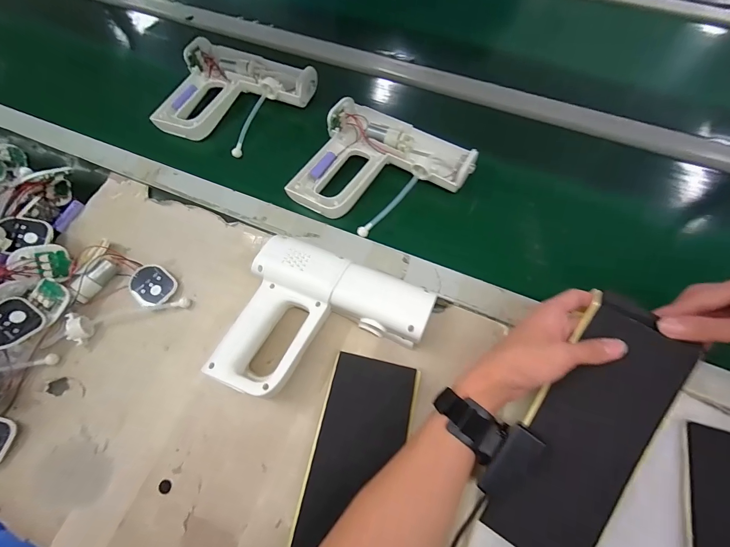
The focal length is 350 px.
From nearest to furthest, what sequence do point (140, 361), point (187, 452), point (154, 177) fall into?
point (187, 452) < point (140, 361) < point (154, 177)

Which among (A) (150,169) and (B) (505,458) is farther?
(A) (150,169)

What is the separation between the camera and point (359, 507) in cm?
30.7

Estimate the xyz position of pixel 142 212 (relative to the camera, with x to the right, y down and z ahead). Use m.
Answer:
(-0.323, -0.089, 0.508)

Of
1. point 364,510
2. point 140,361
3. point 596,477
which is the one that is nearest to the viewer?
point 364,510

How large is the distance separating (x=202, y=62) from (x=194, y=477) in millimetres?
622

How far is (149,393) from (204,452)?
95 millimetres

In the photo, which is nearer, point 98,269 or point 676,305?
point 676,305

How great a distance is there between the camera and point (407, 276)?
45.1 centimetres

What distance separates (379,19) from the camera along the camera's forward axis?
3.342ft

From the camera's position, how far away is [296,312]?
1.316 feet

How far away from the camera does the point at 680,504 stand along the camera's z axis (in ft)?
1.104

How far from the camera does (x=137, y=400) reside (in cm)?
40.0

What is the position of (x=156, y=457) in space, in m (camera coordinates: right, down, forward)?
(-0.223, 0.197, 0.376)

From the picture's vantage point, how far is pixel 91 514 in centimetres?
35.9

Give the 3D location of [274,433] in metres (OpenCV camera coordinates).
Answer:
(-0.099, 0.177, 0.386)

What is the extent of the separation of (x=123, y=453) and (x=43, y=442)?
9.9cm

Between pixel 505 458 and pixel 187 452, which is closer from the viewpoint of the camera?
pixel 505 458

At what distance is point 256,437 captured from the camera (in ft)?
1.270

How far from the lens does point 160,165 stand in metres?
0.535

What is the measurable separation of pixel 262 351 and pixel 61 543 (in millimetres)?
265

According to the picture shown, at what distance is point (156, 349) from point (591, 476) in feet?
1.606

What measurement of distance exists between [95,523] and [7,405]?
181 millimetres
